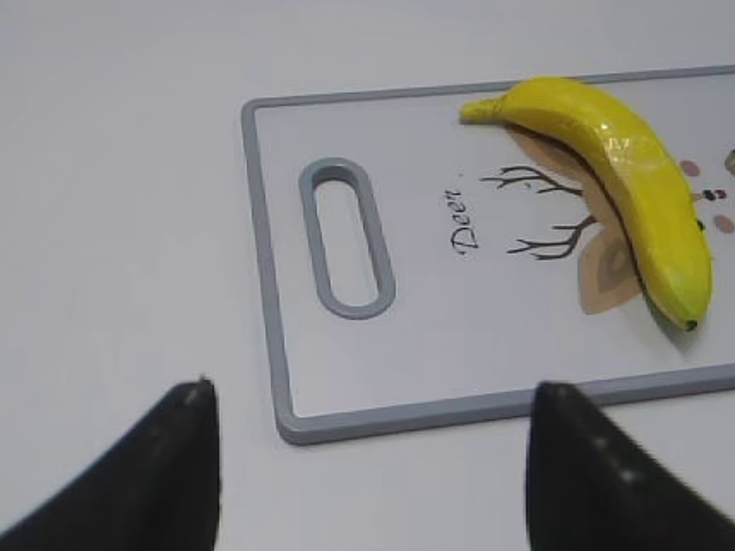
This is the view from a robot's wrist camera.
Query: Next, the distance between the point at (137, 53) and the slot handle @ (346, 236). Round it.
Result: About 8 in
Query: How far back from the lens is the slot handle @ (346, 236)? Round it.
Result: About 18 in
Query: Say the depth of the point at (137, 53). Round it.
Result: About 21 in
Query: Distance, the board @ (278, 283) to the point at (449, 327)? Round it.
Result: About 3 in
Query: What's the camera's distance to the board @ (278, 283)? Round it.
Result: About 17 in
